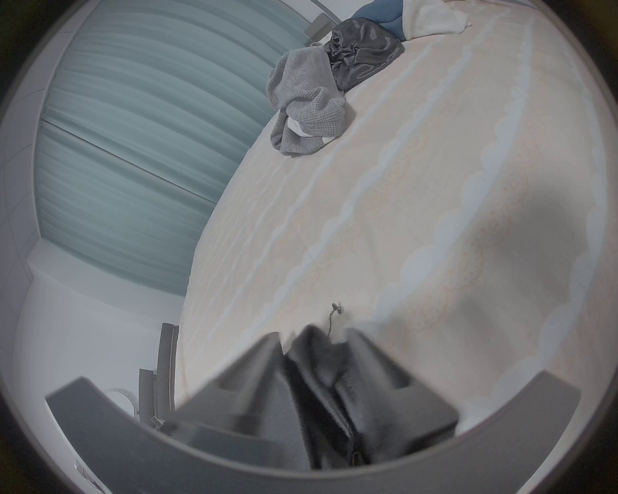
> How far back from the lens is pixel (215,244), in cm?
53.2 centimetres
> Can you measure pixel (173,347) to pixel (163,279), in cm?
88.0 centimetres
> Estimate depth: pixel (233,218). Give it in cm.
44.8 centimetres
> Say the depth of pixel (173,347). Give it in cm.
152.6 centimetres
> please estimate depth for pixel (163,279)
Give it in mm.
1705 millimetres
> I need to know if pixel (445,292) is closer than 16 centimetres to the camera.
yes
